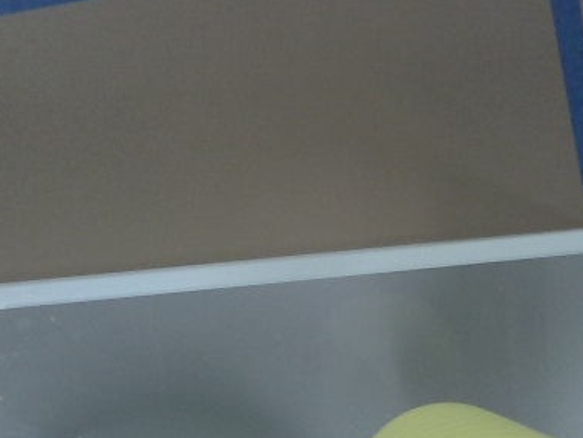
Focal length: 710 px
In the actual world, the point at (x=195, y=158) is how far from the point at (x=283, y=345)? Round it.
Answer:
Close to 7 cm.
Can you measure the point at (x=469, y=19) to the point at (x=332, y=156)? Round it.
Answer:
Just about 7 cm.
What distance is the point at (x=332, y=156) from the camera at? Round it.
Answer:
Estimated at 24 cm.
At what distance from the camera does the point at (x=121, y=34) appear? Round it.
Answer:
Looks like 24 cm.
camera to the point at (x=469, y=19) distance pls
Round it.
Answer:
24 cm from the camera.
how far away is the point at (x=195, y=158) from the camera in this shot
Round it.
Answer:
24 cm or so.
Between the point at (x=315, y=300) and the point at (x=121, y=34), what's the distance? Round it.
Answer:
I'd say 11 cm.
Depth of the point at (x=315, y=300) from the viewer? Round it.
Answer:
Looks like 25 cm.
